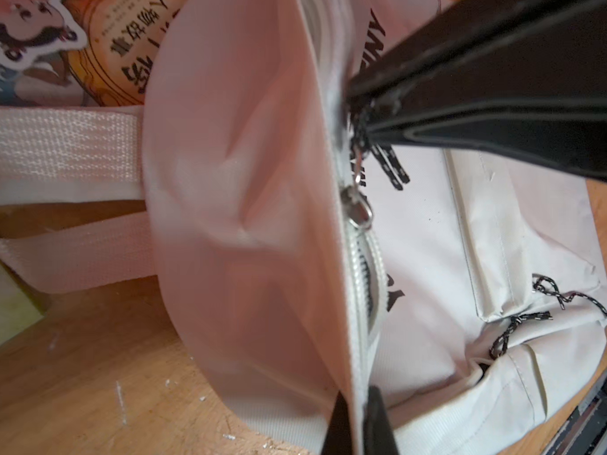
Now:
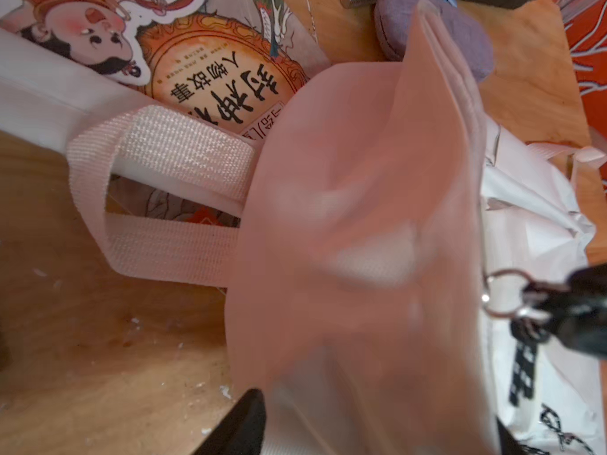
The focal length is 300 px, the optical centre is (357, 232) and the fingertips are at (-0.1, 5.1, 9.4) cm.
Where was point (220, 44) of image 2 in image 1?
out of view
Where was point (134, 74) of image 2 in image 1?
[71, 39]
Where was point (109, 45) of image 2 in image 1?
[39, 15]
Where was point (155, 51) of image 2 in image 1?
[84, 11]
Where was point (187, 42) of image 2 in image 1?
out of view
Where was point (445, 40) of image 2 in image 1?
out of view
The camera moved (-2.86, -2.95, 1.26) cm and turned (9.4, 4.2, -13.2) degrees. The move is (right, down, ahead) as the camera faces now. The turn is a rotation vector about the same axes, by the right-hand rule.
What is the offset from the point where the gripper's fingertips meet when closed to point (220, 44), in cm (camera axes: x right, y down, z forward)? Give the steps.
Same point in image 1: out of view, so can't triangulate
Estimated depth ≈ 18.9 cm
Right of the camera ≈ -8.7 cm
Down from the camera ≈ -11.1 cm
Offset = (right, down, depth) − fingertips = (-8.7, -11.1, 18.9) − (-0.1, 5.1, 9.4) = (-8.6, -16.2, 9.5) cm
Between the fingers? no
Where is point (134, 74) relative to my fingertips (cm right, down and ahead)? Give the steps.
Same point in image 1: (71, 39)
Lens distortion: small
Without the rotation = (71, 39) rotated by (-9.4, -4.2, 13.2) degrees = (105, 34)
Parallax in y = 34 − 74 = -40 px
Pixels from centre = 34 − 232 = -198 px
Depth = (focal length × move down − pixels from centre × move ahead) ÷ parallax = (300 × (-2.95) − (-198) × 1.26) ÷ (-40) = (-885 − (-249.48)) ÷ (-40) = -635.52 ÷ (-40) = 15.9 cm
Right of the camera ≈ -11.9 cm
Down from the camera ≈ -7.8 cm
Offset = (right, down, depth) − fingertips = (-11.9, -7.8, 15.9) − (-0.1, 5.1, 9.4) = (-11.8, -12.9, 6.5) cm
Between the fingers? no
